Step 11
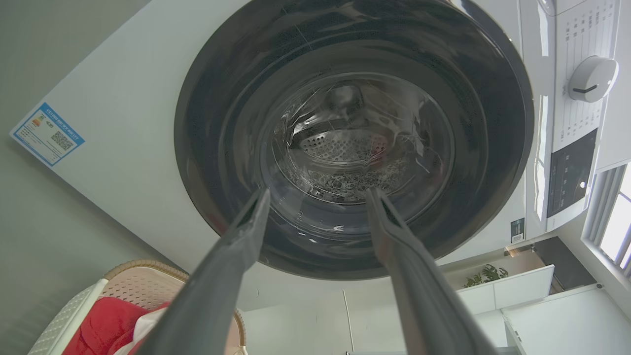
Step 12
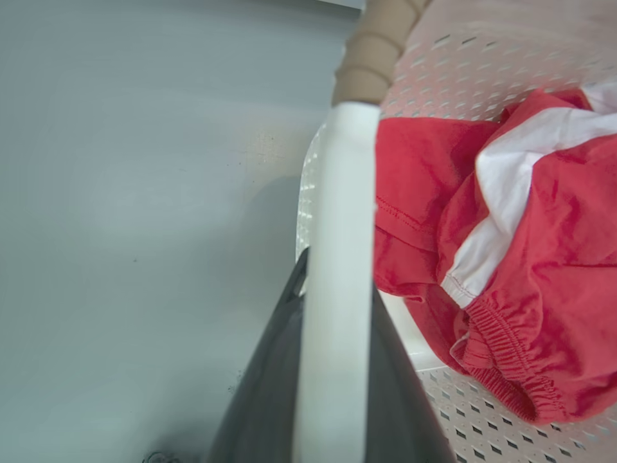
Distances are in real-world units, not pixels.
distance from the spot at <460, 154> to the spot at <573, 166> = 58 mm
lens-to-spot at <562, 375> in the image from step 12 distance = 155 mm
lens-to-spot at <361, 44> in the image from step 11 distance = 244 mm
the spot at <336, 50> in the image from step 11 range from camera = 248 mm
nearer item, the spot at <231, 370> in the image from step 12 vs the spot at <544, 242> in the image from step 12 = The spot at <544, 242> in the image from step 12
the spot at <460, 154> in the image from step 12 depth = 184 mm
